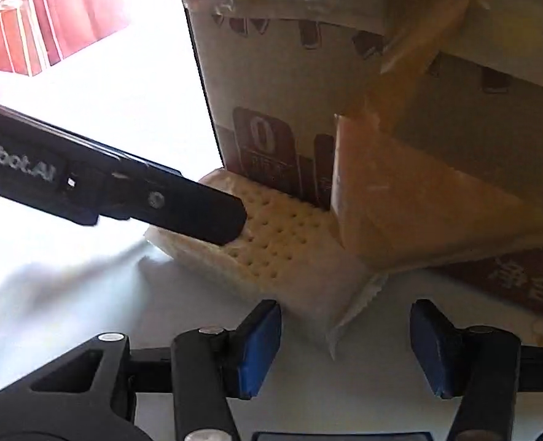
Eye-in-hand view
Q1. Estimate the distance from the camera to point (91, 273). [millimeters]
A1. The camera is 216 millimetres from point (91, 273).

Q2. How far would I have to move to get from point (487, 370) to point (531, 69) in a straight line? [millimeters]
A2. About 73 millimetres, straight-line.

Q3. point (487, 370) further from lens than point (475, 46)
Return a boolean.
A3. False

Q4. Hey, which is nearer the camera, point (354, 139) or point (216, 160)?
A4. Should be point (354, 139).

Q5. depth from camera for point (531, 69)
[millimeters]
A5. It's 96 millimetres away.

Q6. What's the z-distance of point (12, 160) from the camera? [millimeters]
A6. Maybe 105 millimetres.

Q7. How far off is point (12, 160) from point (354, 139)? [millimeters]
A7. Approximately 92 millimetres.

